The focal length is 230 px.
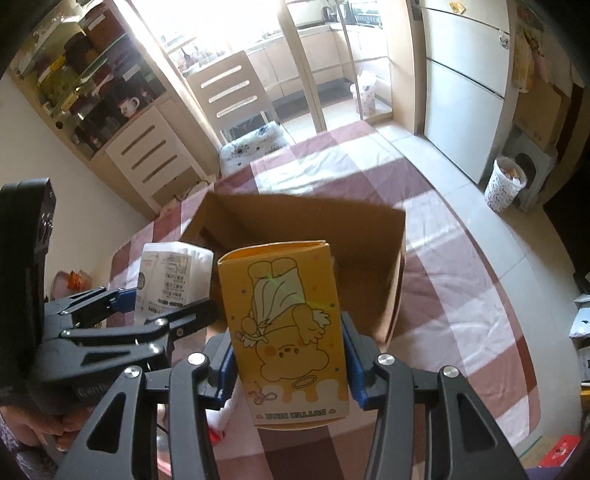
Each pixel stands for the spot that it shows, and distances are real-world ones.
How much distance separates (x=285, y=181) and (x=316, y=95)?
99.2cm

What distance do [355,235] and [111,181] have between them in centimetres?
131.5

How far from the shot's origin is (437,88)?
820mm

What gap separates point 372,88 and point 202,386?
1808mm

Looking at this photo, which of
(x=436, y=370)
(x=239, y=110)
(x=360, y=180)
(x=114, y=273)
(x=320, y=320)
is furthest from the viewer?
(x=239, y=110)

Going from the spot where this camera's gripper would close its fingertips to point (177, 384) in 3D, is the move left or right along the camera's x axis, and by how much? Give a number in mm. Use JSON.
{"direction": "left", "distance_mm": 40}

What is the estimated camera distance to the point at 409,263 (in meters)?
0.300

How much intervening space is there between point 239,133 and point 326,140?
93.6 cm

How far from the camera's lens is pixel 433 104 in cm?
94.5

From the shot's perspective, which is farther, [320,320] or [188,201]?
[188,201]

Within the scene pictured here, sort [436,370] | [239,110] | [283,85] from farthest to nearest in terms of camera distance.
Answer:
[283,85], [239,110], [436,370]

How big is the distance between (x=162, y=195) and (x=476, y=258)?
1.322m

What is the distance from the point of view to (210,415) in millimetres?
250

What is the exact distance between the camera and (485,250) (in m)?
0.850

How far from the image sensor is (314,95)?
3.446 feet

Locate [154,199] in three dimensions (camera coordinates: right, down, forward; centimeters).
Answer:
(-76.0, -31.4, 106.2)

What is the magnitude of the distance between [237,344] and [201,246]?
194mm

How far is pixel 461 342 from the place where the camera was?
22.6 cm

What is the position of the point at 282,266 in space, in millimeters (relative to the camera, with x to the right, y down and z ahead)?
(-3, 4, 88)

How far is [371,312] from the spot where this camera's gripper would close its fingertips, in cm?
19.5

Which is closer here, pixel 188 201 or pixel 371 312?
pixel 371 312

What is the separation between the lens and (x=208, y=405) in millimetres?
64

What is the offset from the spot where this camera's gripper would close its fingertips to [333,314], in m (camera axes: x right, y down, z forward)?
(0.016, -0.013, -0.042)

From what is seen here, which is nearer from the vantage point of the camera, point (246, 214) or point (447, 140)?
point (246, 214)

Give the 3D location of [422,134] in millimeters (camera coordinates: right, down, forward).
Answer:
(954, -881, 1274)

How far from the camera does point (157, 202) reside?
3.556 ft

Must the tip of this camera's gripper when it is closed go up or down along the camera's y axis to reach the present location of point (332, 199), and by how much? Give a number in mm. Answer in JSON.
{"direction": "up", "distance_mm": 86}
